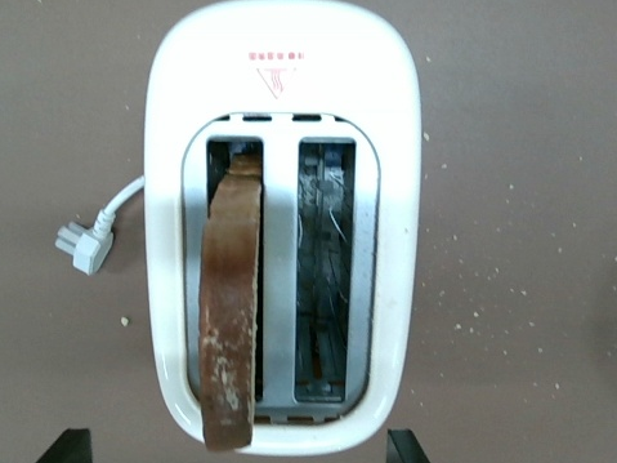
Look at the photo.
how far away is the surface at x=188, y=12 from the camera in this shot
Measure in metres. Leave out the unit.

0.362

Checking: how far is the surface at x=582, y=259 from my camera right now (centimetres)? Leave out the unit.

40.5

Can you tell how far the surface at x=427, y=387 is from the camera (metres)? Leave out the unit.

0.421

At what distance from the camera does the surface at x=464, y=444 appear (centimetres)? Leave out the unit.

43.2

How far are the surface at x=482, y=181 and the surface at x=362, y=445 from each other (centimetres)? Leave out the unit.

24.2

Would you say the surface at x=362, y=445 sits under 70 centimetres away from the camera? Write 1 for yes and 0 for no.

1

